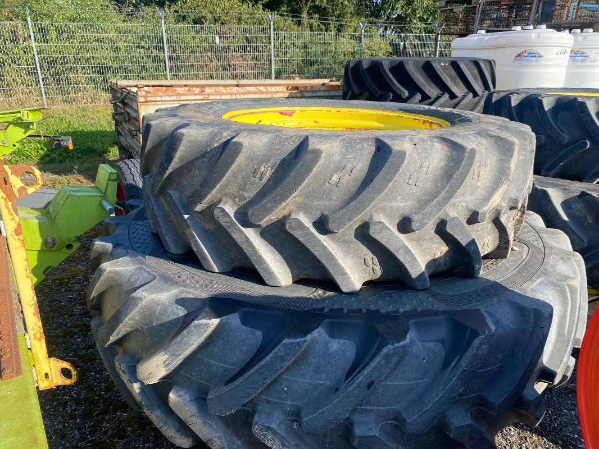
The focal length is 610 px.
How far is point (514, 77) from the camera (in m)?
4.750
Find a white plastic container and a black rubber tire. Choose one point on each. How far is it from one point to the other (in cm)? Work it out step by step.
White plastic container: at (520, 55), depth ≈ 470.8 cm
Black rubber tire: at (336, 193), depth ≈ 214.2 cm
Gap across the image ≈ 199.3 cm
Depth gap = 470.8 - 214.2 = 256.6 cm
Straight-line distance = √(gap across the image² + depth gap²) = √(199.3² + 256.6²) = 324.9 cm
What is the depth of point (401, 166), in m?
2.123
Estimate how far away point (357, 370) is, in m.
2.071
